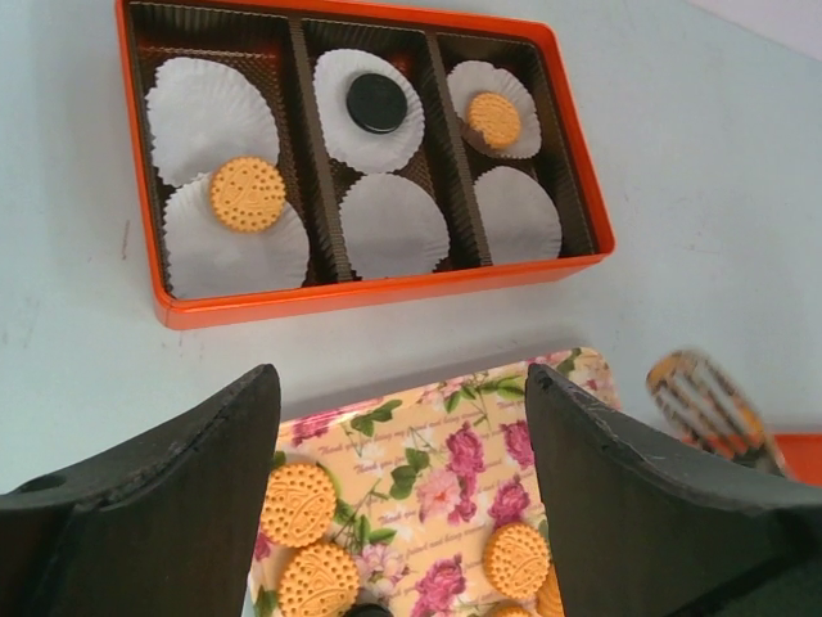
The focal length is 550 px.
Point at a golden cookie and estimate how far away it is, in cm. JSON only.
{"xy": [319, 581], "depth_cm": 31.9}
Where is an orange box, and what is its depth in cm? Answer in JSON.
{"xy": [330, 295], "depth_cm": 32.4}
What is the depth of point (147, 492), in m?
0.073
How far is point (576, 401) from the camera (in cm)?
11.1
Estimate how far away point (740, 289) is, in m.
0.547
